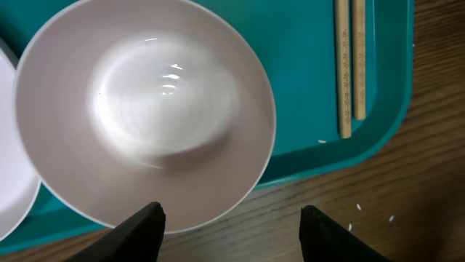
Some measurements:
- How should I move, left or right, to get my gripper in line with the teal tray seen at <286, 28>?
= right
- Give me the side offset to the small white plate seen at <19, 183>, measured from the fingertips. Give it in millimetres.
= left: 143
- Using the camera on my hand, how far up or down is the teal tray seen at <286, 28> from where I point? Give it in millimetres.
= up: 66
- Report the distance the small white plate seen at <19, 183> lies ahead of the fingertips along the gripper's heading. Give it in millimetres. Just the number.
= 55
- Guess how far the teal tray seen at <286, 28> is from the lens. Give it in millimetres. Just the number.
= 150
